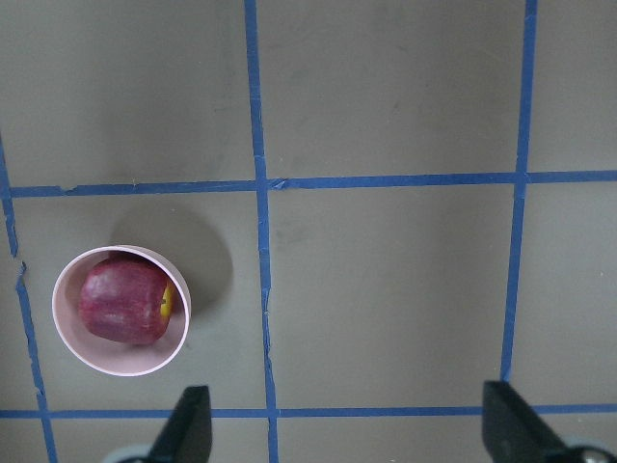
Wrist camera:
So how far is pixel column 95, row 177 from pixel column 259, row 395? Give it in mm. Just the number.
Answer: 269
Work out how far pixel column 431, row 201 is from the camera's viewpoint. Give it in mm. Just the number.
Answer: 410
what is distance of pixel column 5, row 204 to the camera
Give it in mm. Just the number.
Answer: 424
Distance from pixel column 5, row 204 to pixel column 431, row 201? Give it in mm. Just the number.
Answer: 402
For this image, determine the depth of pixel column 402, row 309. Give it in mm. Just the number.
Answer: 433
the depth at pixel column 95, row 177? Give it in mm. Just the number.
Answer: 415
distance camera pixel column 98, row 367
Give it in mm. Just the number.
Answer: 406
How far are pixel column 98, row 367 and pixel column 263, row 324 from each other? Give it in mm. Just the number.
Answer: 154
